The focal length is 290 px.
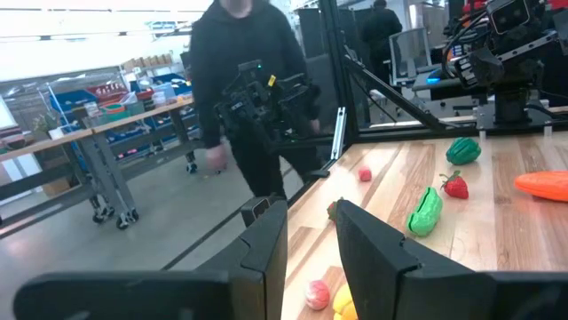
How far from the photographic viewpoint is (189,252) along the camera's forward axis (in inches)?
82.30

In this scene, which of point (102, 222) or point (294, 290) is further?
point (102, 222)

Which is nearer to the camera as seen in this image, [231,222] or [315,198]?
[315,198]

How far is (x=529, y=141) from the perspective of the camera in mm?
560

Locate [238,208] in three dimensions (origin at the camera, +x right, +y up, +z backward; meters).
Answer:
(-0.417, -0.414, -2.586)

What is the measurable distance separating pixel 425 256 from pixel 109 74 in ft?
14.54

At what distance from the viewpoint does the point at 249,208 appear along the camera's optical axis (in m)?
0.47

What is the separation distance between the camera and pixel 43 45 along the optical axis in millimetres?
3605

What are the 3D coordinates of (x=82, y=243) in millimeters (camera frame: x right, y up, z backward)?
(-1894, -755, -2669)

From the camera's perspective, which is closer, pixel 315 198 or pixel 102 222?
pixel 315 198

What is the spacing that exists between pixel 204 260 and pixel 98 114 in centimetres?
168.8

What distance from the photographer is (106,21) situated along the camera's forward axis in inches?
156.38

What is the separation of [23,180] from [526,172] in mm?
3713

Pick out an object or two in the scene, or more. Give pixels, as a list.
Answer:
- person [238,46]

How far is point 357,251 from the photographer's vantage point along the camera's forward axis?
0.08 metres

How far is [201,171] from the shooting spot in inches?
155.31

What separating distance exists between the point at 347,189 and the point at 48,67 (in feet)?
14.87

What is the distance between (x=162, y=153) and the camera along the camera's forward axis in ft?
13.16
